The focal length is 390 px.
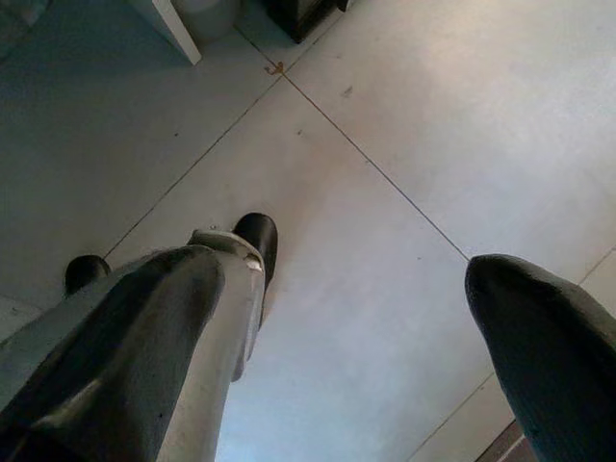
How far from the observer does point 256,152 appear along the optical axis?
622mm

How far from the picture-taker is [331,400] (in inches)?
25.15

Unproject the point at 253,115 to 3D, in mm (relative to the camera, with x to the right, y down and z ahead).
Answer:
(-88, -177, 619)

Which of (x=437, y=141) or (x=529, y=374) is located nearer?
(x=529, y=374)

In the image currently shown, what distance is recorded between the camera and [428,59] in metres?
0.62

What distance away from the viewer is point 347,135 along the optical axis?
0.63m

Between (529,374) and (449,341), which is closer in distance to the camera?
(529,374)

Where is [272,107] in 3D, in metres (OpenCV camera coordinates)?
(-0.057, -0.191, 0.619)

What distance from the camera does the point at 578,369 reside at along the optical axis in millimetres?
64

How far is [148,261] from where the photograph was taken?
0.09 metres

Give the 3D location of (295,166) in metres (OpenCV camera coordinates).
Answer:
(-0.022, -0.098, 0.626)

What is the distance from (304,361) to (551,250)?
457 millimetres

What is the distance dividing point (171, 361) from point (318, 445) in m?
0.66

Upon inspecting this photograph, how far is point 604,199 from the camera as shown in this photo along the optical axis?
2.159ft

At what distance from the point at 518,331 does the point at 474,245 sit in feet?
2.02

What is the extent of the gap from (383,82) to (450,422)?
58.4 cm

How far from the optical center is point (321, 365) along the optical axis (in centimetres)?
63.5

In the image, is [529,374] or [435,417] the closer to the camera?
[529,374]

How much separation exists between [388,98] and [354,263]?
272mm

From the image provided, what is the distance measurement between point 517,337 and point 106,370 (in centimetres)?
7.7

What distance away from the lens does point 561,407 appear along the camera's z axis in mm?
68
